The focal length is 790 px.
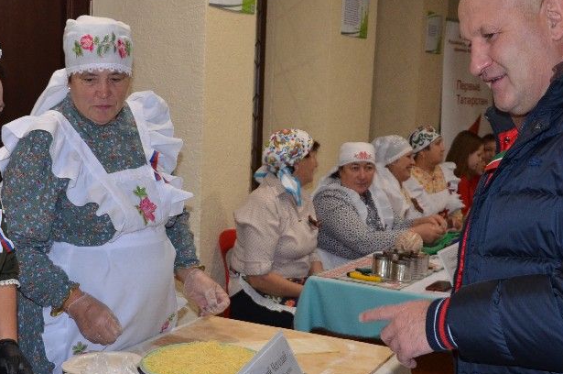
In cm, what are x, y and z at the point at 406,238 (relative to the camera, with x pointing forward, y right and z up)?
(396, 61, -26)

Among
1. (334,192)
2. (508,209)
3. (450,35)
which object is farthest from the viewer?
(450,35)

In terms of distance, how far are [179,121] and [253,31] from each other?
28.4 inches

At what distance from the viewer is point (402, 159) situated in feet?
17.6

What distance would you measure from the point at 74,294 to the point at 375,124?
5646 millimetres

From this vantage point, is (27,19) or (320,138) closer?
(27,19)

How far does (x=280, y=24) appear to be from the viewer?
5599 millimetres

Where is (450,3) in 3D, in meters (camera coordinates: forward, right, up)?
(8.40, 1.70, 1.84)

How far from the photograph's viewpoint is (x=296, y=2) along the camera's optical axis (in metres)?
5.56

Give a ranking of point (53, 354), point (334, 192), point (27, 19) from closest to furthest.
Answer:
point (53, 354) < point (27, 19) < point (334, 192)

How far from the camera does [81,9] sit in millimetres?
3815

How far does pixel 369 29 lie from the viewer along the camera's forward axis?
6.09 meters

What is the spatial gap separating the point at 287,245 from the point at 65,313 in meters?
1.83

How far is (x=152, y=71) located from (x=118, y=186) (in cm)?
190

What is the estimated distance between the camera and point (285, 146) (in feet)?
12.9

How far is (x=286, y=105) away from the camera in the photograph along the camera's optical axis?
5.64 metres

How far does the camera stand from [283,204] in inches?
152

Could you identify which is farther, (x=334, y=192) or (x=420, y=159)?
(x=420, y=159)

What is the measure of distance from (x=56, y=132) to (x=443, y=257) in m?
1.96

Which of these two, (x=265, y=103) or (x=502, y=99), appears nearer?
(x=502, y=99)

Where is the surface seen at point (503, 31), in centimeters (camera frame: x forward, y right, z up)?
(141, 38, 26)

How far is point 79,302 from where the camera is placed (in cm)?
202

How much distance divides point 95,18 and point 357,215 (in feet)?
7.42
